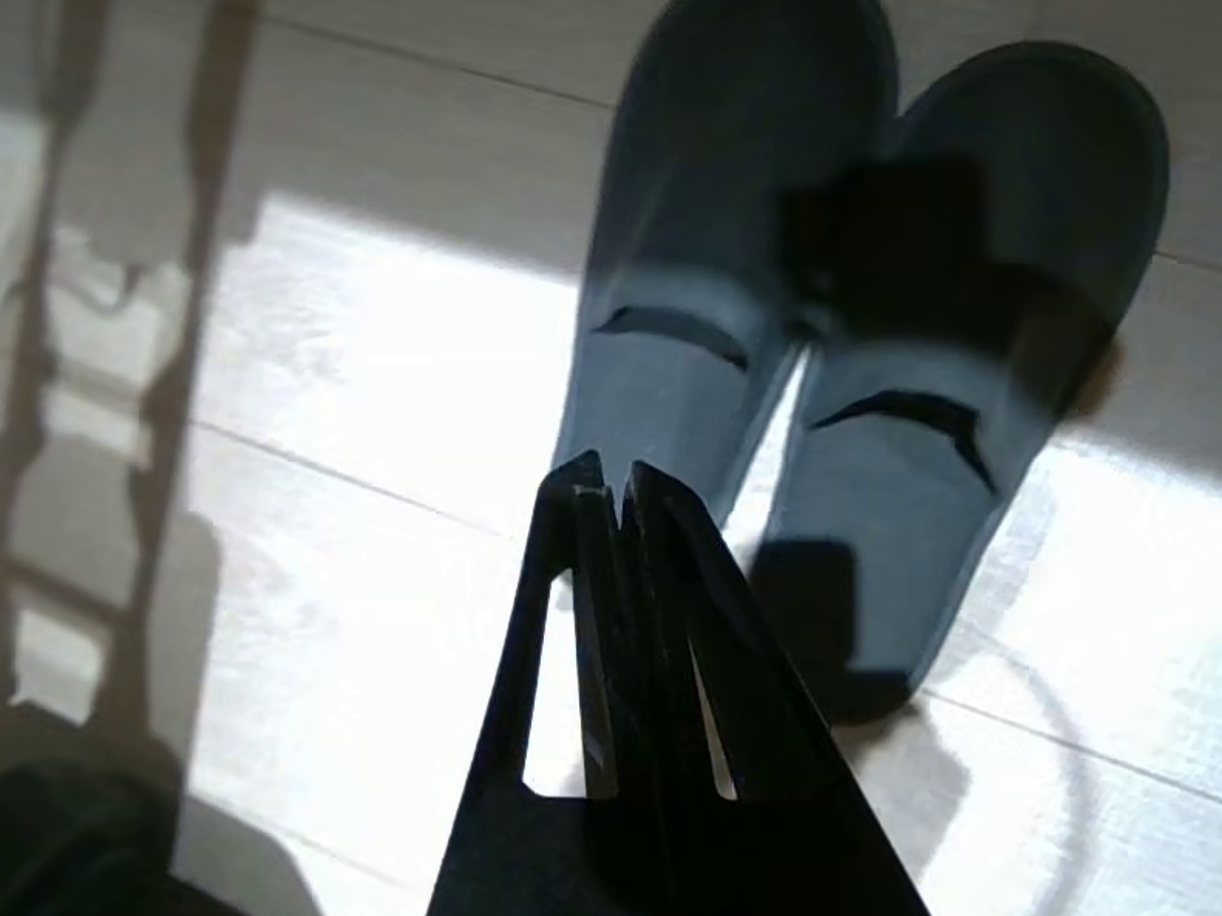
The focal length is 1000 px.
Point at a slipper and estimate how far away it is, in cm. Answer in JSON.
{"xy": [998, 224], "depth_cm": 34.3}
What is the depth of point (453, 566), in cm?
47.9
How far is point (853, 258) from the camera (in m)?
0.372
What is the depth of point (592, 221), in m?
0.436
